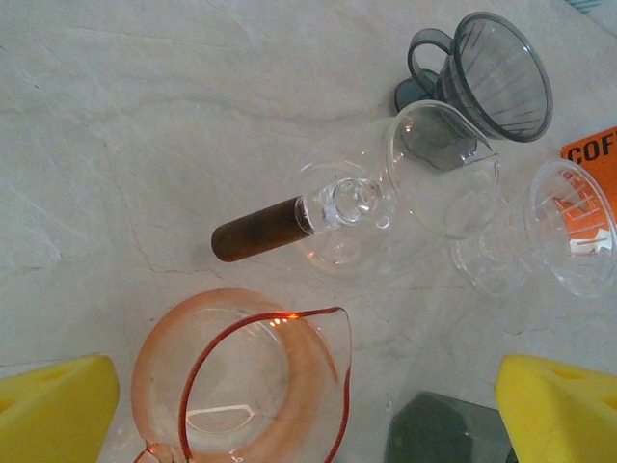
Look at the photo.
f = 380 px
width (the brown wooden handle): 0.8 inches
